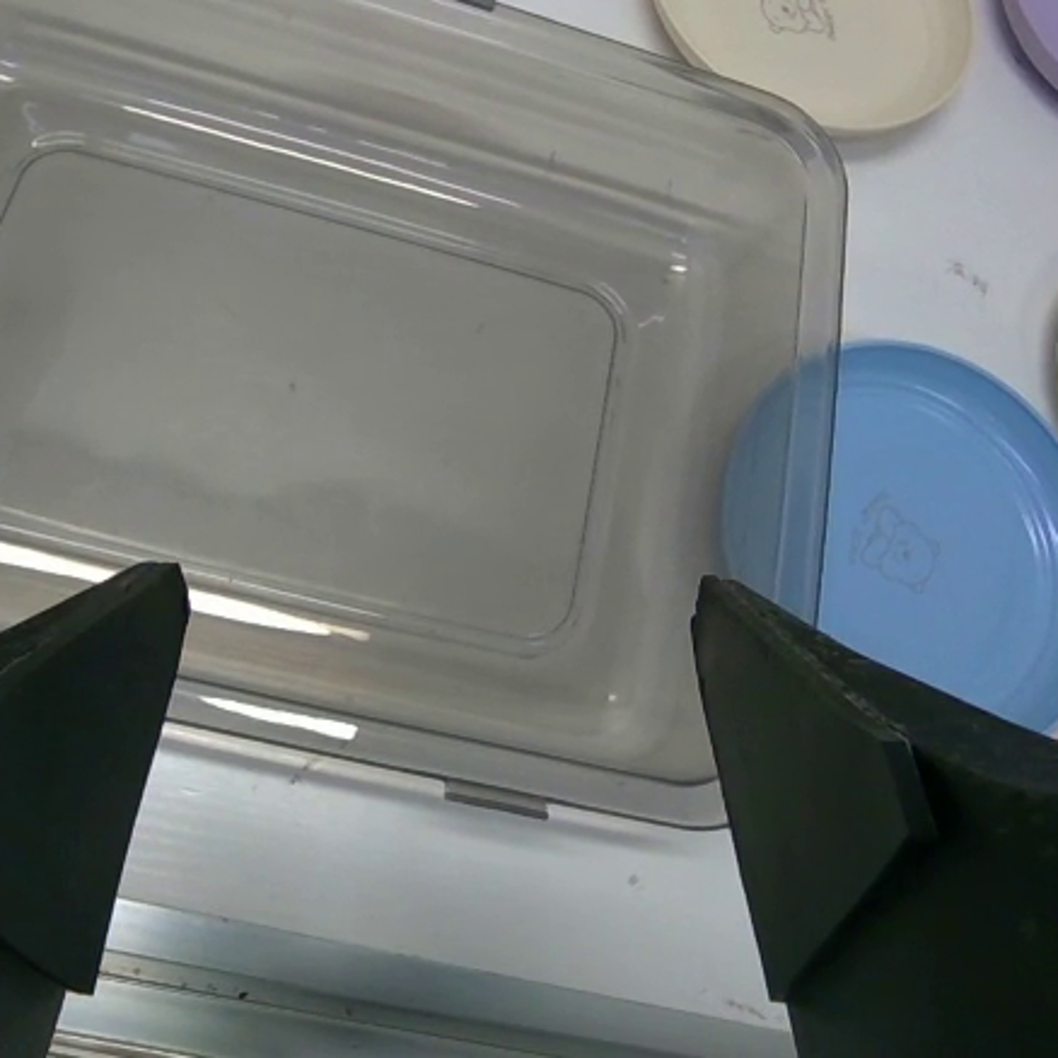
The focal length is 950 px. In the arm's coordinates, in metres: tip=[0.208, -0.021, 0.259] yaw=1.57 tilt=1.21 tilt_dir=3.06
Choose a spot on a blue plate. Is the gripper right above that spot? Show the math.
Blue plate: pixel (967, 551)
Where the gripper would land: (330, 719)
Gap right in the picture ≈ 0.302 m
Gap up in the picture ≈ 0.084 m
Picture right, in the arm's axes = (cos(yaw), sin(yaw)) = (cos(1.57), sin(1.57)) = (0.001, 1.000)
Picture up, in the arm's axes = (-sin(yaw), cos(yaw)) = (-1.000, 0.001)
Move = gap right × picture right + gap up × picture up = 0.302 × (0.001, 1.000) + 0.084 × (-1.000, 0.001) = (-0.084, 0.302) m
Target = tip + move = (0.208, -0.021) + (-0.084, 0.302) = (0.124, 0.281) m
Length of the move = √((-0.084)² + 0.302²) = 0.313 m
Lined up (within 0.02 m)? 0.313 ≥ 0.02, so no
